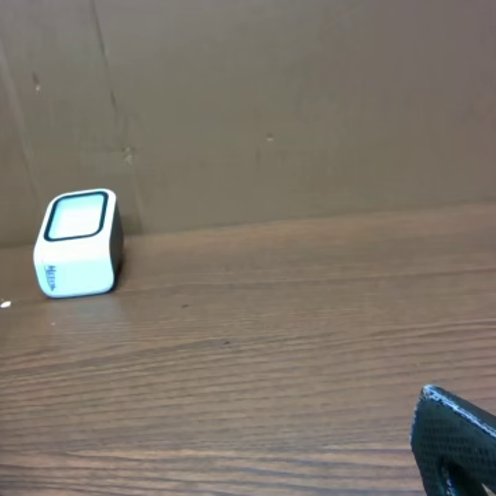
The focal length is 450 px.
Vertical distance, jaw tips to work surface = 18 centimetres
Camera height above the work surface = 26 centimetres
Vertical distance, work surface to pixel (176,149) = 12 centimetres
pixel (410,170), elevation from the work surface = 5 centimetres
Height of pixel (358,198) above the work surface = 2 centimetres
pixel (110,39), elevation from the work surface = 26 centimetres
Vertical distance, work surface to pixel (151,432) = 0 centimetres
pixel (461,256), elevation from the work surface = 0 centimetres
